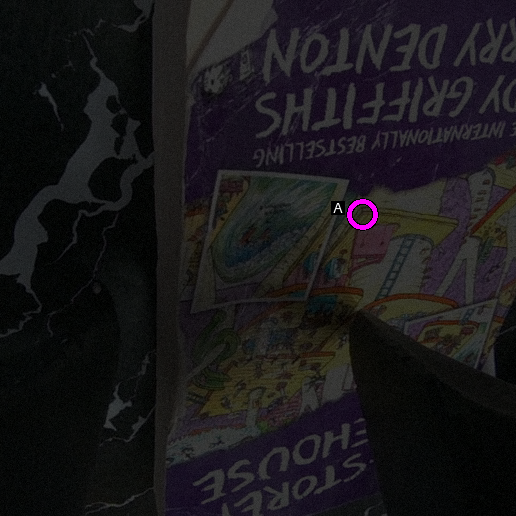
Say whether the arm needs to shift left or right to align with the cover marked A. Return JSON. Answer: {"answer": "right"}
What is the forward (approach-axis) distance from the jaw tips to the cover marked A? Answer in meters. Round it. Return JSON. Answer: {"answer_m": 0.01}
